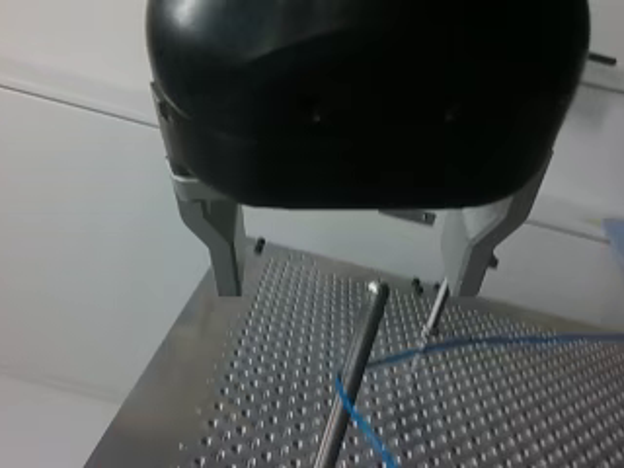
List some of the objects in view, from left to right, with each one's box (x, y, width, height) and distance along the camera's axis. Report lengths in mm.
- metal rod: [314, 281, 76, 187]; 296 mm
- metal rod: [411, 279, 39, 90]; 634 mm

